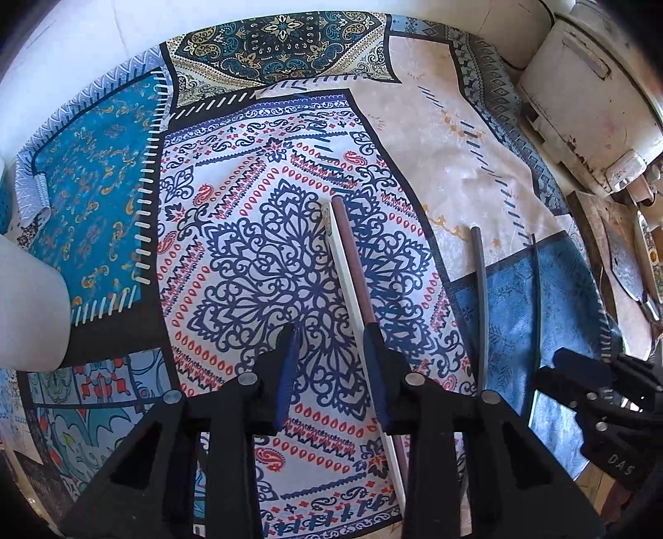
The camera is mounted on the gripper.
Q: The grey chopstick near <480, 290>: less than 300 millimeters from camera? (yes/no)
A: yes
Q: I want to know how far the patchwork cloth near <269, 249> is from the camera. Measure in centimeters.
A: About 14.4 centimeters from the camera.
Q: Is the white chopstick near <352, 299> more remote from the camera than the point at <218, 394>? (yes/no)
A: yes
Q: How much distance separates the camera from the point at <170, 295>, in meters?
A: Maybe 0.126 meters.
